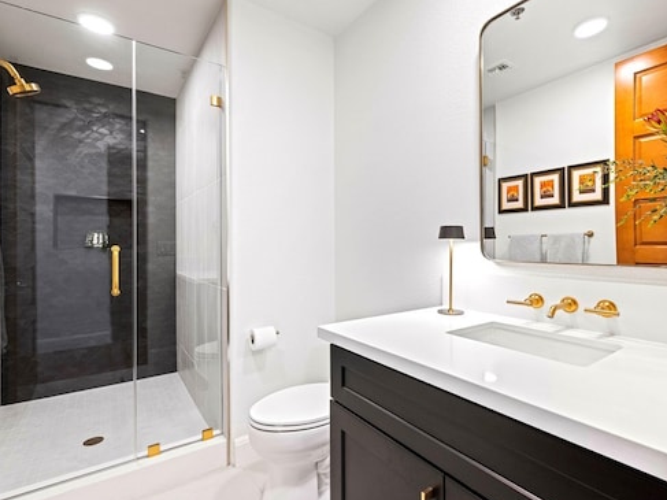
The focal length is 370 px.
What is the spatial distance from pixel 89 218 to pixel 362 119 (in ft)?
5.37

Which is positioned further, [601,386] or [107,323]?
[107,323]

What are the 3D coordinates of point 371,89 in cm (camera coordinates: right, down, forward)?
(22, -90, 200)

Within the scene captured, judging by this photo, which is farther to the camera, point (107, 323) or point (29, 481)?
point (107, 323)

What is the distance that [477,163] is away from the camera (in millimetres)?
1437

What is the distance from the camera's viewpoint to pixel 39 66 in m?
2.01

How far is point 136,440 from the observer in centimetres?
199

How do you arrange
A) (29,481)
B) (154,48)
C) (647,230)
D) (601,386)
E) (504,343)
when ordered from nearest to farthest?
1. (601,386)
2. (647,230)
3. (504,343)
4. (29,481)
5. (154,48)

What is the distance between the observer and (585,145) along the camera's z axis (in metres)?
1.10

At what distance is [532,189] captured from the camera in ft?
4.12

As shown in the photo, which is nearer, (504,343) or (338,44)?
(504,343)

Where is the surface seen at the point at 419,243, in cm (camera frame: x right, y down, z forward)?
(41, -4, 172)

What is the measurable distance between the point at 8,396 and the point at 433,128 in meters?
2.67

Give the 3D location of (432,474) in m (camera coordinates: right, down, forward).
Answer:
(0.22, 0.49, 0.81)

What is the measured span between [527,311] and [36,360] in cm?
254

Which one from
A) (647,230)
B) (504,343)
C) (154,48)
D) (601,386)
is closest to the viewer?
(601,386)

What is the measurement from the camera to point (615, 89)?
1027 millimetres

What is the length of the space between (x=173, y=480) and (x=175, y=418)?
33 cm

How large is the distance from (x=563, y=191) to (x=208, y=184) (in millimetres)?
1848

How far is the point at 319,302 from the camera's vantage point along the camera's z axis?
2319 millimetres

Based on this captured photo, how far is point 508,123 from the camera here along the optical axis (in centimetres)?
132

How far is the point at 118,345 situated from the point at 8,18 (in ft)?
6.01

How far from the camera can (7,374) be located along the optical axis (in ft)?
6.95
